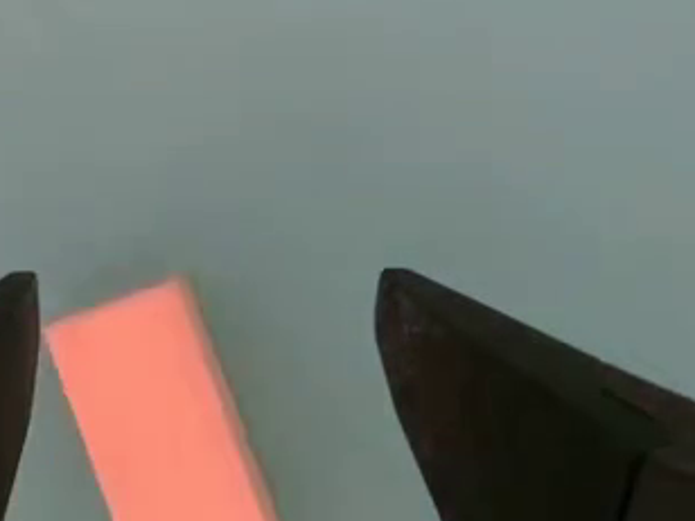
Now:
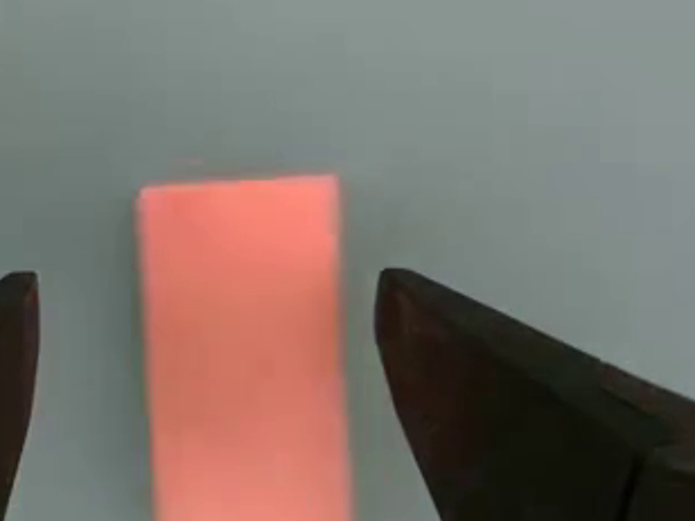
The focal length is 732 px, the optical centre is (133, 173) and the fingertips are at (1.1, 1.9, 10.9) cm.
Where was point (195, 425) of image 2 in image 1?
[132, 480]
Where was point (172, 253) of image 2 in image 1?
[77, 366]
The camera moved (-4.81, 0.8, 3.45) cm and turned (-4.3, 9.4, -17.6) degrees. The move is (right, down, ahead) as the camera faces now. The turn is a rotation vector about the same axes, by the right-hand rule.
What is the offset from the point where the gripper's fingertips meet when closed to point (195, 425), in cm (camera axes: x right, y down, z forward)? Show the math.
In image 1: (132, 480)
Lens distortion: small
Without the rotation = (132, 480) rotated by (4.3, -9.4, 17.6) degrees = (-71, 392)
Disparity in x = -71 - 195 = -266 px
Pixels from centre = -71 - 133 = -204 px
Depth = (focal length × move right - pixels from centre × move ahead) / disparity = (732 × (-4.81) - (-204) × 3.45) / (-266) = (-3520.92 - (-703.8)) / (-266) = -2817.12 / (-266) = 10.6 cm
Right of the camera = (x - centre x) × depth / focal length = (195 - 133) × 10.6 / 732 = 0.9 cm
Down from the camera = (y - centre y) × depth / focal length = (425 - 173) × 10.6 / 732 = 3.6 cm
From the fingertips = (right, down, depth) - fingertips = (0.9, 3.6, 10.6) - (1.1, 1.9, 10.9) = (-0.2, 1.7, -0.3) cm
Between the fingers? maybe
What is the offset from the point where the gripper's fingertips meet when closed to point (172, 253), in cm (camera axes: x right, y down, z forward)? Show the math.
In image 1: (77, 366)
Lens distortion: small
Without the rotation = (77, 366) rotated by (4.3, -9.4, 17.6) degrees = (-92, 270)
Disparity in x = -92 - 172 = -264 px
Pixels from centre = -92 - 133 = -225 px
Depth = (focal length × move right - pixels from centre × move ahead) / disparity = (732 × (-4.81) - (-225) × 3.45) / (-264) = (-3520.92 - (-776.25)) / (-264) = -2744.67 / (-264) = 10.4 cm
Right of the camera = (x - centre x) × depth / focal length = (172 - 133) × 10.4 / 732 = 0.6 cm
Down from the camera = (y - centre y) × depth / focal length = (253 - 173) × 10.4 / 732 = 1.1 cm
From the fingertips = (right, down, depth) - fingertips = (0.6, 1.1, 10.4) - (1.1, 1.9, 10.9) = (-0.5, -0.8, -0.5) cm
Between the fingers? yes
